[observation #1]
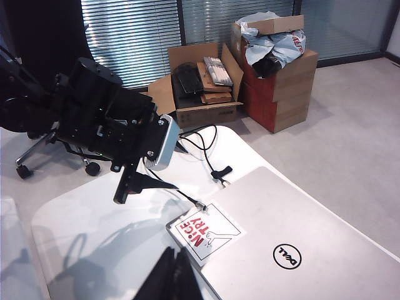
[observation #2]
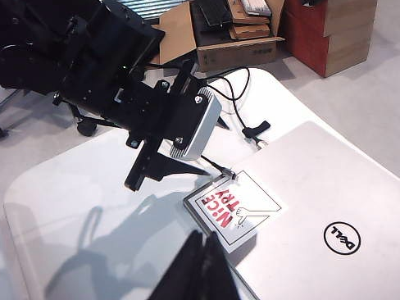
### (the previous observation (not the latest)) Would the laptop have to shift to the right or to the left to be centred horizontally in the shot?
Left

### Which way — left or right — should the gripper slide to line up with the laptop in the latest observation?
Right

